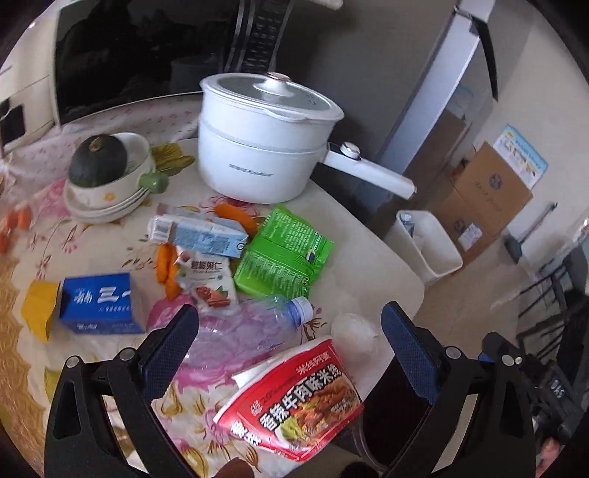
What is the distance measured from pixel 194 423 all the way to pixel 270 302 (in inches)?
6.48

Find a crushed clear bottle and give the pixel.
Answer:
(250, 331)

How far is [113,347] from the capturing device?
184 mm

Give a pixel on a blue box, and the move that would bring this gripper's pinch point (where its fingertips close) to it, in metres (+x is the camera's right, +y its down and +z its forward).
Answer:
(99,305), offset (-0.205, 0.032, 0.042)

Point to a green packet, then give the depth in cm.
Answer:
(283, 250), 31.2 cm

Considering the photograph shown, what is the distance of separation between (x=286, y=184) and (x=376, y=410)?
1.242ft

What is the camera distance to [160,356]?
0.07 metres

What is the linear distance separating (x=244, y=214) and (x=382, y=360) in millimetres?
292

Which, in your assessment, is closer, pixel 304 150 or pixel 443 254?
pixel 304 150

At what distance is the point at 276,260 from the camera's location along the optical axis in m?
0.30

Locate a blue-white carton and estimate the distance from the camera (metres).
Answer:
(198,231), 0.244 metres

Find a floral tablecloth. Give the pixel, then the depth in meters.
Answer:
(110,239), 0.260 meters

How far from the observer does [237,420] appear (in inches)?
5.96

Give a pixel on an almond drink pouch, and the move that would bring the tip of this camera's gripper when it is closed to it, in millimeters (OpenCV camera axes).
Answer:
(209, 283), offset (-97, 14, 129)

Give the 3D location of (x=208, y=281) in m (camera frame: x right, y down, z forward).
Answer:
(-0.099, 0.046, 0.260)

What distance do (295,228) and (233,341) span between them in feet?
0.59

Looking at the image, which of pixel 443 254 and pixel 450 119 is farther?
pixel 443 254

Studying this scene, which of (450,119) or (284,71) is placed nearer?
(450,119)

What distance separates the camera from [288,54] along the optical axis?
548 mm

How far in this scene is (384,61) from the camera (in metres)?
0.36

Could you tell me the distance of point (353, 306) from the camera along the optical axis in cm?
31.1

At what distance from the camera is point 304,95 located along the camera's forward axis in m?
0.32

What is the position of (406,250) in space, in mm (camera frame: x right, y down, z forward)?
(327, 20, 581)
